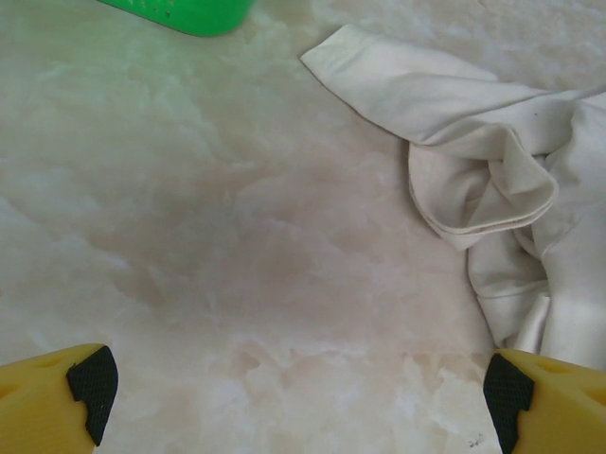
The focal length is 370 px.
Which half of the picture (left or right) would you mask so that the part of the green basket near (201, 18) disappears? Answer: left
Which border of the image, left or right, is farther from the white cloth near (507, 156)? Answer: left
